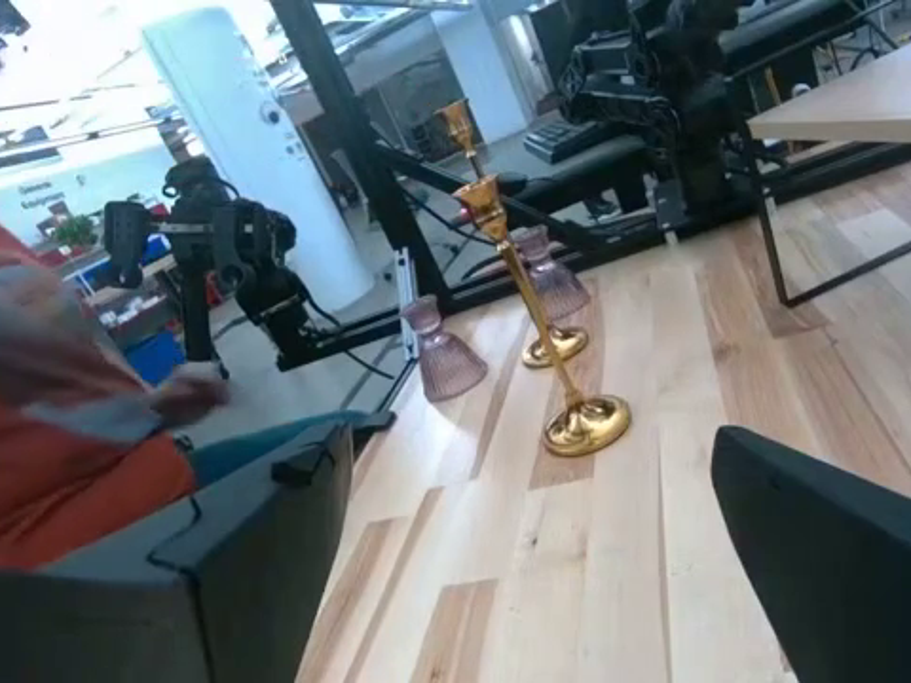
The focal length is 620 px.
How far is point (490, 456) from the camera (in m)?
0.481
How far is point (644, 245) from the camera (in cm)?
74.6
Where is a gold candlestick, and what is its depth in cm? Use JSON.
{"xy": [583, 429], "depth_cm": 44.3}
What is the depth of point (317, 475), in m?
0.089
